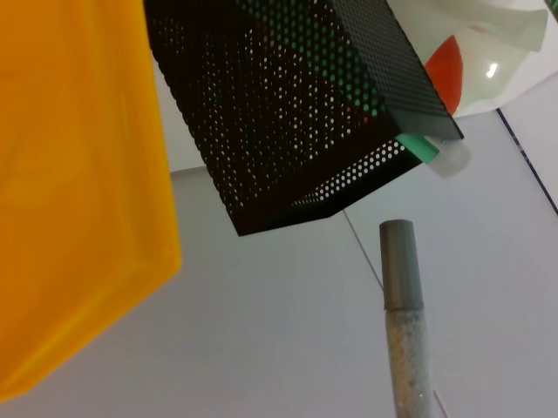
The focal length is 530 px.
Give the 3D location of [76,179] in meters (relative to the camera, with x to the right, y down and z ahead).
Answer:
(-0.052, -0.008, 0.133)

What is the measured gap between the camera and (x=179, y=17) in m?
0.202

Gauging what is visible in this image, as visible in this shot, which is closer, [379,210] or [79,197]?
[79,197]

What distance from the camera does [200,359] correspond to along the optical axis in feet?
1.289

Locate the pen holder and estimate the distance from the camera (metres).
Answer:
(288, 104), 0.177 metres

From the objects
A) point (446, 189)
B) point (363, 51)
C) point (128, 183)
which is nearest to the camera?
point (128, 183)

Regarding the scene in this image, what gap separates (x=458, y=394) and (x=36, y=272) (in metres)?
0.459

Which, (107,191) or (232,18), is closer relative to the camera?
(107,191)

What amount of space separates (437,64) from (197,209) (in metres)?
0.222

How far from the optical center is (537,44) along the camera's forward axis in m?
0.342

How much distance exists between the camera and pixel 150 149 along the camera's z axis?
0.118 metres

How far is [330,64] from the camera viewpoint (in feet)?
0.548

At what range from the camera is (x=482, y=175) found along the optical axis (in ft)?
2.349

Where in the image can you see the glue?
(403,322)

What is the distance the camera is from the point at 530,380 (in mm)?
593

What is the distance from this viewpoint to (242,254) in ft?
1.475

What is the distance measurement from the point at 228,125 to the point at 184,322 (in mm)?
242

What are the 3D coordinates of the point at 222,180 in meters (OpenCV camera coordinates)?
(-0.023, -0.011, 0.195)

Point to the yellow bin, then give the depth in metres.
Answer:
(71, 173), 0.134 metres

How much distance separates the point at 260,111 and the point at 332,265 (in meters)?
0.334
